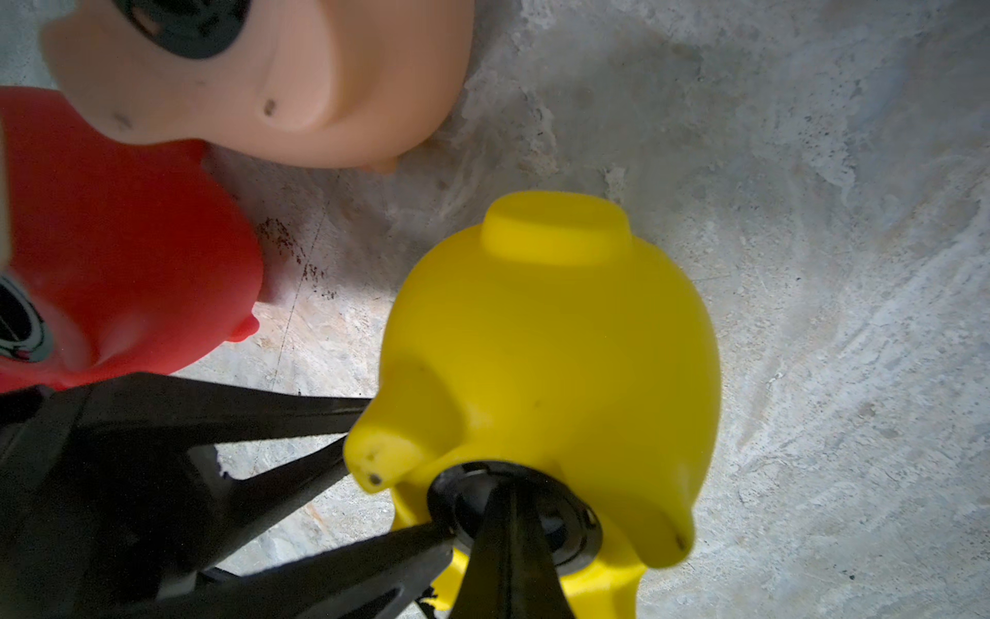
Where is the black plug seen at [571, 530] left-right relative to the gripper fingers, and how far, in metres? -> 0.016 metres to the right
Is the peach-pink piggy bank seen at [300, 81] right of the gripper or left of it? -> left
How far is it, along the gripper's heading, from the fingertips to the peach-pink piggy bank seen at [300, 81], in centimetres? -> 2.1 centimetres
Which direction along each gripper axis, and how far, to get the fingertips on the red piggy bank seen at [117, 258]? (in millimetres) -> 142 millimetres to the left; 46 millimetres up; 56 millimetres forward
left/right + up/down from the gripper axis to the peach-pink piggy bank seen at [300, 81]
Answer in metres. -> 0.043 metres to the left; 0.095 metres up
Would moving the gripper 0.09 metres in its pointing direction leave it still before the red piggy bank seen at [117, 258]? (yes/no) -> no
